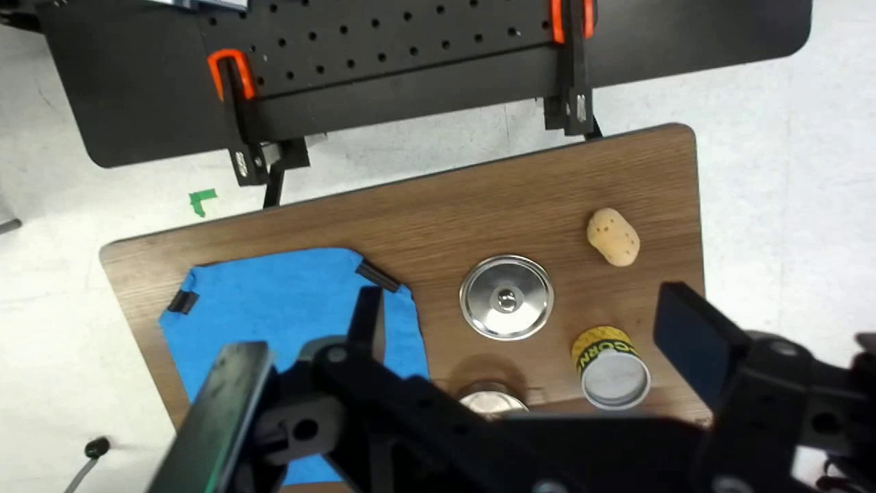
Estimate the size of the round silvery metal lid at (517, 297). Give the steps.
Physical size ≈ 9.8 cm
Edge pixels: (460, 297), (553, 297)
Size in pixels = 553 - 460 = 93 px
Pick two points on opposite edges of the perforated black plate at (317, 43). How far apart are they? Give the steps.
Physical size ≈ 25.9 cm
Edge pixels: (207, 48), (524, 48)
Size in pixels = 524 - 207 = 317 px
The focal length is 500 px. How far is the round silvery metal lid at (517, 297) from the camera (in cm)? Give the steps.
Distance = focal length * physical size / size in pixels = 500 * 9.8 / 93 = 52.7 cm
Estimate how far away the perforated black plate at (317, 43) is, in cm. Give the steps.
Distance = focal length * physical size / size in pixels = 500 * 25.9 / 317 = 40.9 cm
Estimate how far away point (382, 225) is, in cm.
52.8
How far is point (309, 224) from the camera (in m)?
0.534
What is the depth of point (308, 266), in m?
0.544
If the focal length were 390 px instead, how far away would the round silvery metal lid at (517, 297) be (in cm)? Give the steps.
Distance = focal length * physical size / size in pixels = 390 * 9.8 / 93 = 41.1 cm
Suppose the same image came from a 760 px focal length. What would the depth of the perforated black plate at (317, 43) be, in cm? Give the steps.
Distance = focal length * physical size / size in pixels = 760 * 25.9 / 317 = 62.1 cm
